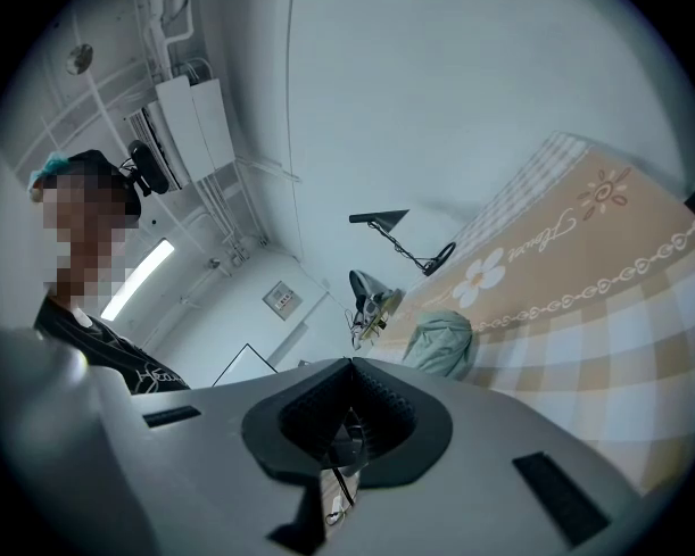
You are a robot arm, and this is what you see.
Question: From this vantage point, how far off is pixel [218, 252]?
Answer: 243 centimeters.

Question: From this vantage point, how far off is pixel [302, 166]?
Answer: 125 centimeters.

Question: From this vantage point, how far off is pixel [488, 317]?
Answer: 24 centimeters.

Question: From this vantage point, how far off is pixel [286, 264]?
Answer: 305 centimeters.

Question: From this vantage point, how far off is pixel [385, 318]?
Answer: 163 centimeters.

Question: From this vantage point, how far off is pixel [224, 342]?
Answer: 226 centimeters.

